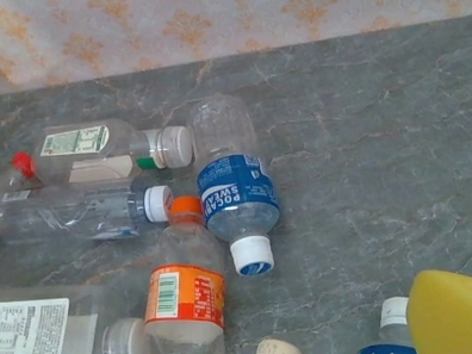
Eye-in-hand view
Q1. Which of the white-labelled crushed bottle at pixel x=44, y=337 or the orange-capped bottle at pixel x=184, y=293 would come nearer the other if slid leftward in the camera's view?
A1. the orange-capped bottle

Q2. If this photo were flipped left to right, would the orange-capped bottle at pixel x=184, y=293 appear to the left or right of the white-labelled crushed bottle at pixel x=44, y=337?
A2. left

